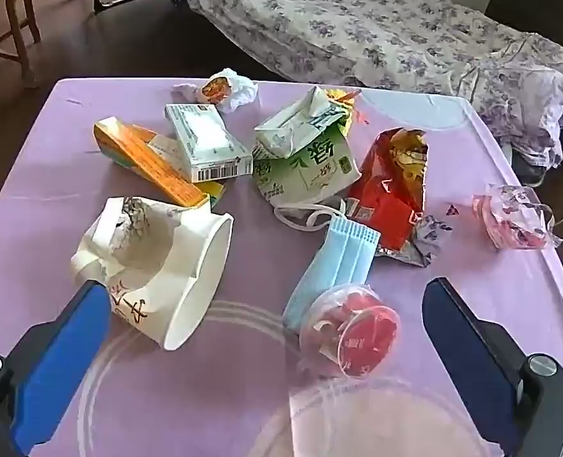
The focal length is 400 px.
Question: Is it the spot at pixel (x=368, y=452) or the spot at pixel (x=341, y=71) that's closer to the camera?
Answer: spot at pixel (x=368, y=452)

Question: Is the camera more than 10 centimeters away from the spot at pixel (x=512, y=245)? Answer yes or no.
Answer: yes

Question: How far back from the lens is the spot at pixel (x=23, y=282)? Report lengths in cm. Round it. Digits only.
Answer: 23

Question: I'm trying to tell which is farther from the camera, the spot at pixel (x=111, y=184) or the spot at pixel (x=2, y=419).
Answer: spot at pixel (x=111, y=184)

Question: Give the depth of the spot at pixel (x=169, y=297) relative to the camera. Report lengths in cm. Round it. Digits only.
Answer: 20

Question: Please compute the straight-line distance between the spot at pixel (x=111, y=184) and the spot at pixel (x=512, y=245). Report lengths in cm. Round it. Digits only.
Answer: 33

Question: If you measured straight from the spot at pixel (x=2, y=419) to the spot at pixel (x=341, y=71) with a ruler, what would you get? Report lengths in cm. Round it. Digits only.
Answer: 88

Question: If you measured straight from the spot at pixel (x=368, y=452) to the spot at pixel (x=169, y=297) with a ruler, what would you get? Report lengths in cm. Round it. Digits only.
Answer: 14

